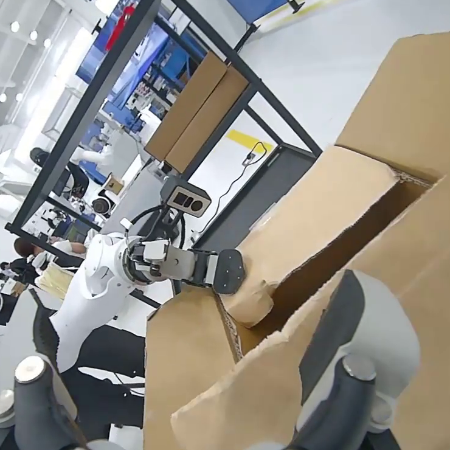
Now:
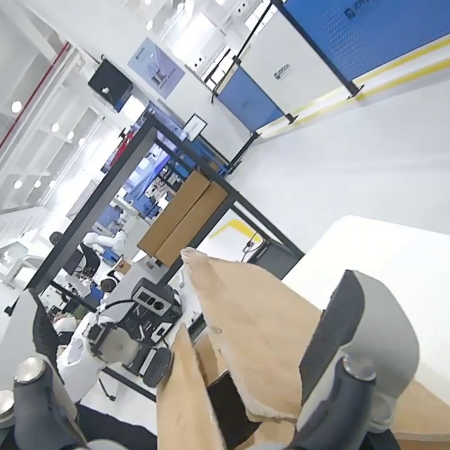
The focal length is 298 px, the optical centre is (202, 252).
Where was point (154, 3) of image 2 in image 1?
out of view
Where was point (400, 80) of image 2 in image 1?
out of view
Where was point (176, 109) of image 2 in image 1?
out of view
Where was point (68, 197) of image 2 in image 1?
[40, 110]
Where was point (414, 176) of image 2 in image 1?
hidden
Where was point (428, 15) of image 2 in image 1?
out of view
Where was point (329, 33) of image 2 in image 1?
out of view
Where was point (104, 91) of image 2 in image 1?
out of view
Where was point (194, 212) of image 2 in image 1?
[209, 108]
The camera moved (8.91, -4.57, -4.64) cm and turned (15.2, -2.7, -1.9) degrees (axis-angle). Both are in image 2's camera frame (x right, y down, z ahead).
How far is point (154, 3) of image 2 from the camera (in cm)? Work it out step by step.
Same point in image 1: out of view, so can't triangulate
Depth: about 516.4 cm
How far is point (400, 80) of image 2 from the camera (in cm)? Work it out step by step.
Same point in image 1: out of view, so can't triangulate
Depth: about 185.8 cm
